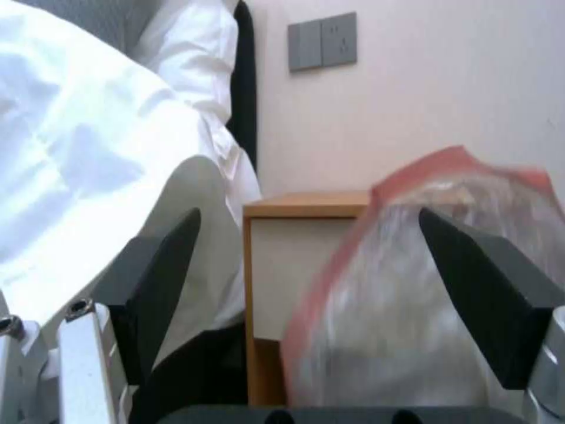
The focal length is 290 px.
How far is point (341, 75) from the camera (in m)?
0.72
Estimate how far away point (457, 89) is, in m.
0.65
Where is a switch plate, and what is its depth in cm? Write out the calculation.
Pixel: (338, 28)
Edges: (321, 39), (356, 39)
Apparent span = 356 − 321 = 35 px
True span ≈ 8.5 cm
Distance from the camera = focal length × true span / apparent span = 290 × 8.5 / 35 = 70.4 cm
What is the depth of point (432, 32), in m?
0.66
